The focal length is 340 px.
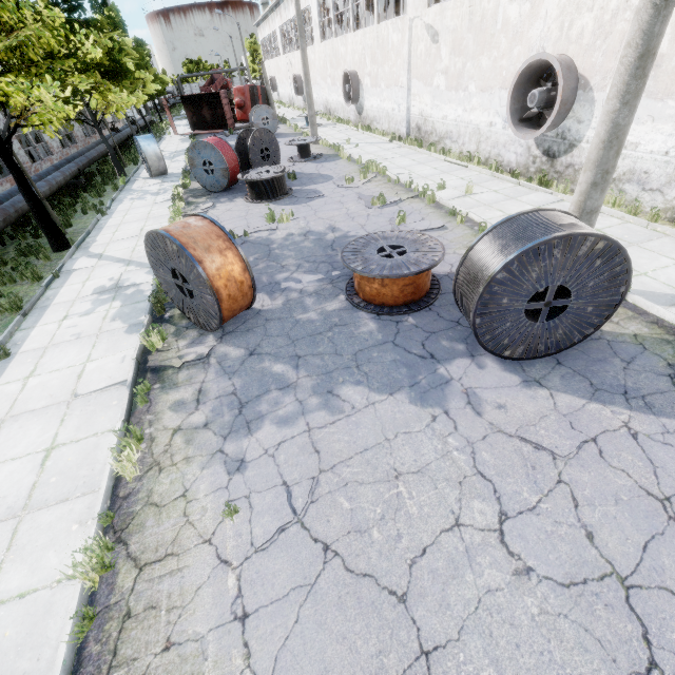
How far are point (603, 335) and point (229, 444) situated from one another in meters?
6.18

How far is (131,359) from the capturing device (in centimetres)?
632

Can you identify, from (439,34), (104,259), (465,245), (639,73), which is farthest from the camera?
(439,34)

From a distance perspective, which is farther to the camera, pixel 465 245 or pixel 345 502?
pixel 465 245

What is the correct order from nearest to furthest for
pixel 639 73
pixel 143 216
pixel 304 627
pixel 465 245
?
1. pixel 304 627
2. pixel 639 73
3. pixel 465 245
4. pixel 143 216

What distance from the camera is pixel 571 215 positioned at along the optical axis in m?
4.76

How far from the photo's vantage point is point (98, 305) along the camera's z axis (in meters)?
8.24

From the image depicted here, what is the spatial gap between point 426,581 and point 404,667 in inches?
26.1

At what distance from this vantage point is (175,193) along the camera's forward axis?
14.8 m

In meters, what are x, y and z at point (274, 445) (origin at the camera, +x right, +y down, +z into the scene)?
(-0.86, 1.48, 4.62)

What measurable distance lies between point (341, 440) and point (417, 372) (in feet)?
5.53

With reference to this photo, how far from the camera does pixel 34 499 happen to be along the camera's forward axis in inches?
173

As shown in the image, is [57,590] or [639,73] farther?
[639,73]

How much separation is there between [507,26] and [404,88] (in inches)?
309

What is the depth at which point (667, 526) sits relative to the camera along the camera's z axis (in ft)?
11.2

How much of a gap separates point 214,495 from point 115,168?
2279 centimetres

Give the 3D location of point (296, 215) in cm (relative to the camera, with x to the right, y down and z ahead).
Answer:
(-141, -424, 1174)

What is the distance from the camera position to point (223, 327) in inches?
274

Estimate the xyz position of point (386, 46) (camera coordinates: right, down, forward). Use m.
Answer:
(2.73, -16.20, 18.81)

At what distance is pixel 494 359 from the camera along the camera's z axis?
17.9ft

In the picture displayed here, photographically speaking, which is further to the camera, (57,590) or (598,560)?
(57,590)

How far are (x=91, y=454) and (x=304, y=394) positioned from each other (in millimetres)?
3140

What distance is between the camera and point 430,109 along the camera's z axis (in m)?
16.5
